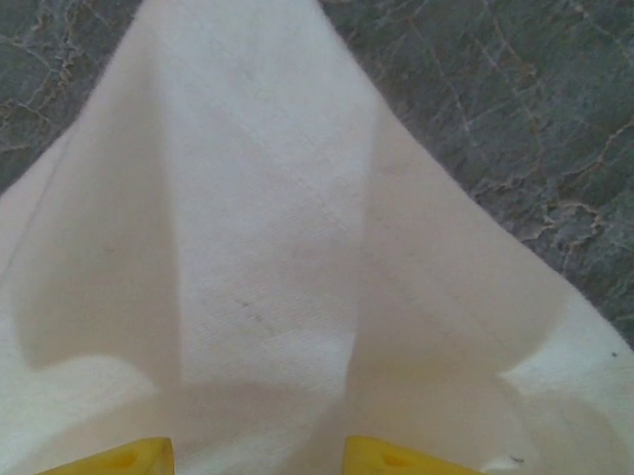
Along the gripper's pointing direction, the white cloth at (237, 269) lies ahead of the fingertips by 2.2 centimetres.
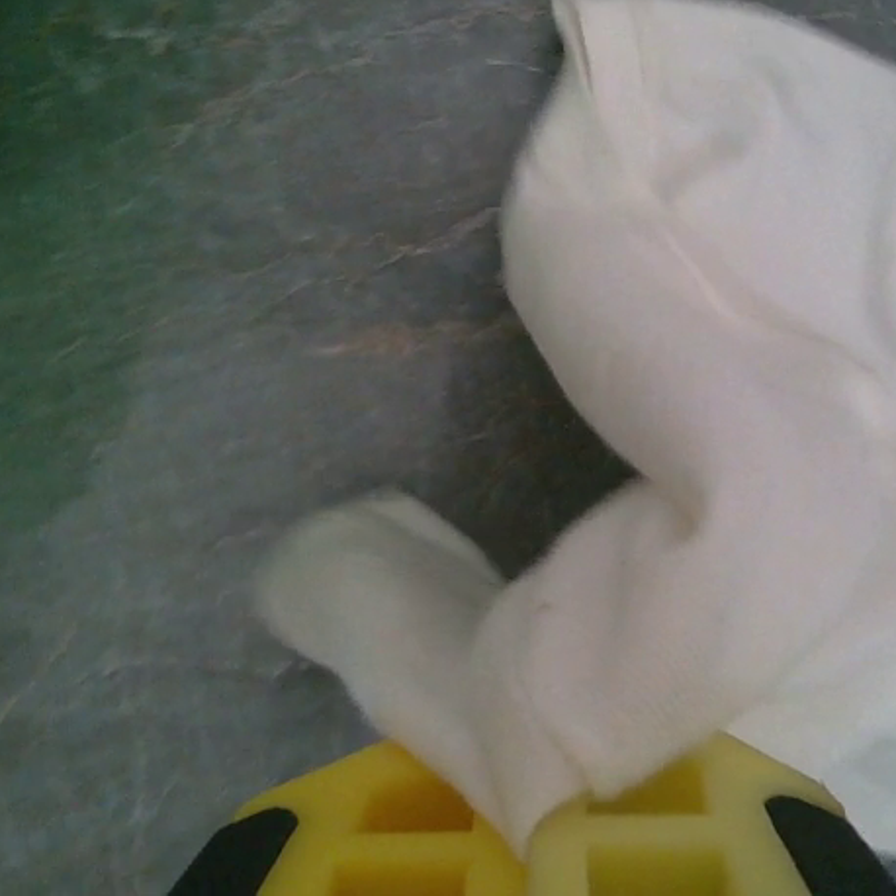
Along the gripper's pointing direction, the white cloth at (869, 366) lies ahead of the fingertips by 19.2 centimetres.
